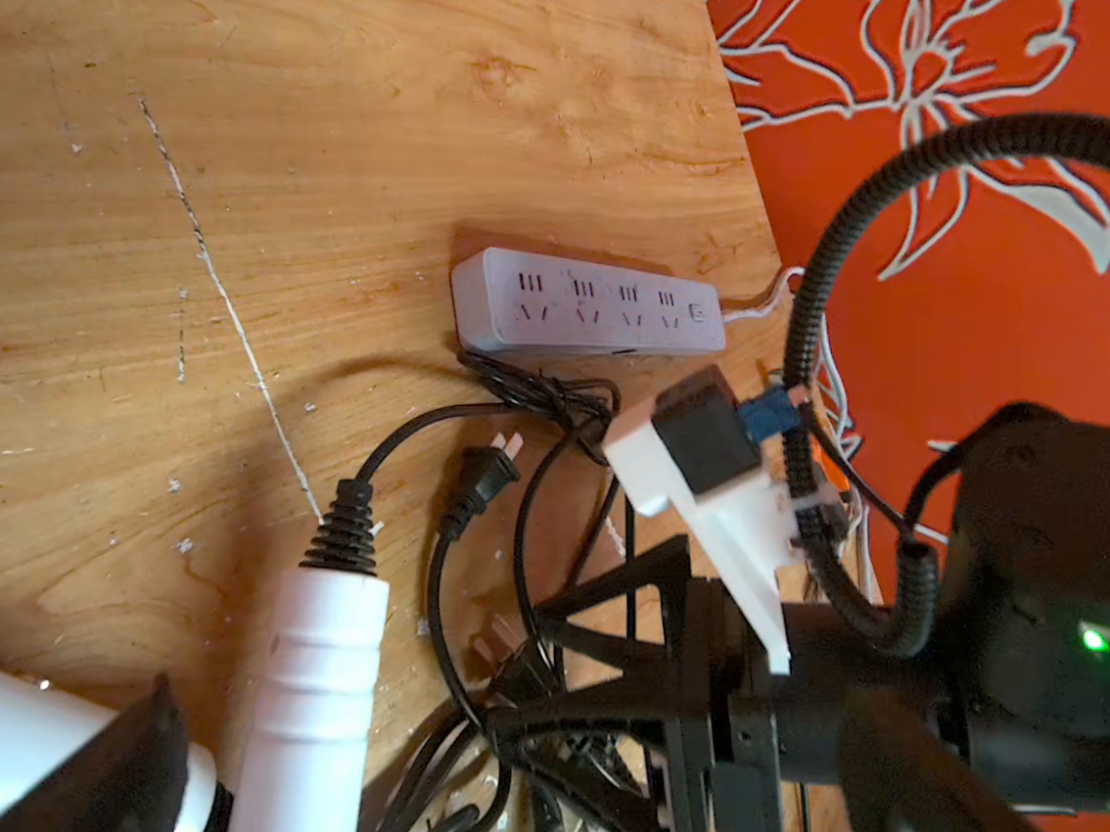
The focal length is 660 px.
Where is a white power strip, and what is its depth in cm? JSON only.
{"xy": [527, 300], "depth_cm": 31.9}
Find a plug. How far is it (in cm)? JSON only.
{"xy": [487, 466], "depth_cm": 29.3}
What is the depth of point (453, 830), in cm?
23.5
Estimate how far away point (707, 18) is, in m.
0.651
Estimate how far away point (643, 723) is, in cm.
24.0
